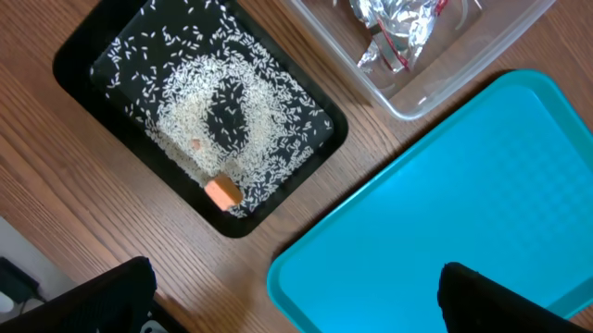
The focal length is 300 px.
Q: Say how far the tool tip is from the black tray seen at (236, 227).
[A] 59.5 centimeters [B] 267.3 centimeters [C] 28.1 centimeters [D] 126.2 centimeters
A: C
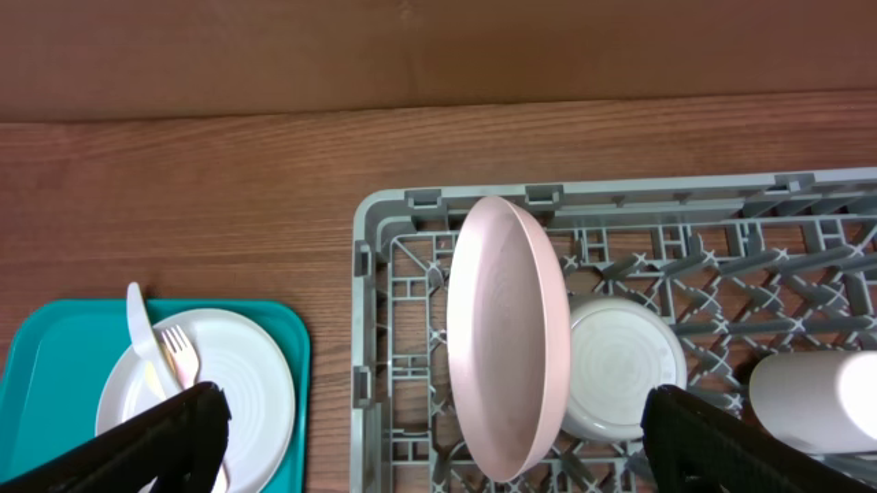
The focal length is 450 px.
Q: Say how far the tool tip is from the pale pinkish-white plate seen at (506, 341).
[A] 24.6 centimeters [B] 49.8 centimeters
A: A
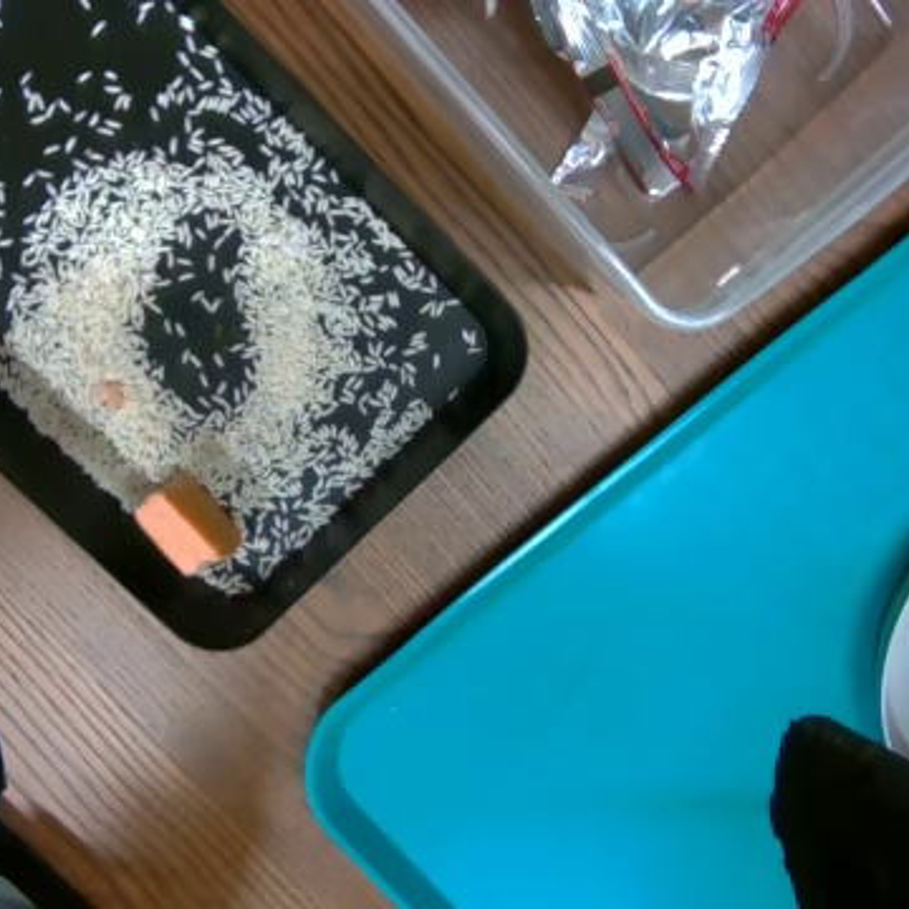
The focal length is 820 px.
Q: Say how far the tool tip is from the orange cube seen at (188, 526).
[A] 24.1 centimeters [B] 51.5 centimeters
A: A
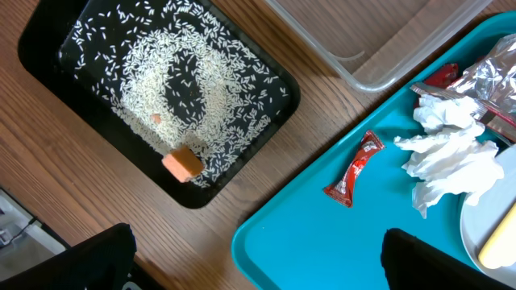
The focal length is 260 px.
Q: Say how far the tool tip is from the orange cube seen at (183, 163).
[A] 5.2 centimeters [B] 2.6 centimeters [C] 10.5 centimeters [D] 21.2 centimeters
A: D
